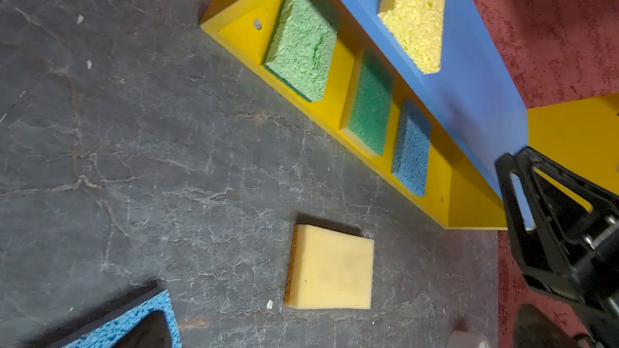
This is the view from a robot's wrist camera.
Turning the photo upside down by flipping it top to bottom, on which side would the shelved blue sponge seen at (411, 162) appear, left or right?
Answer:
Right
If a person looks straight into the lens, is the shelved blue sponge seen at (411, 162) on their left side relative to the green sponge seen at (298, 57)?
Answer:
Yes
